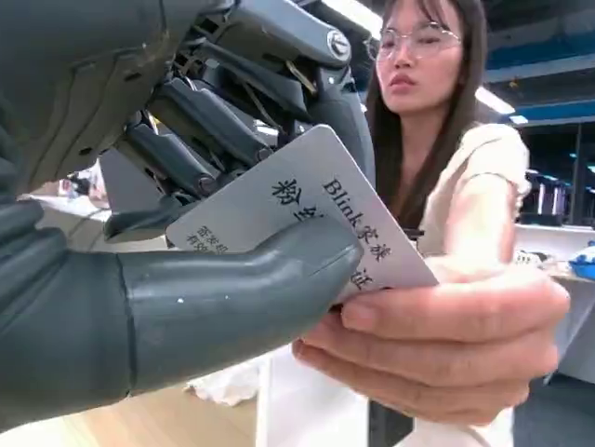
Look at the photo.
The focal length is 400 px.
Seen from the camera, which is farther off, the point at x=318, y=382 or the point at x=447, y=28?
The point at x=447, y=28.
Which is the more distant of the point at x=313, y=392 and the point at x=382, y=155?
The point at x=382, y=155.
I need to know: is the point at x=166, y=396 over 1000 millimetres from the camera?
No.
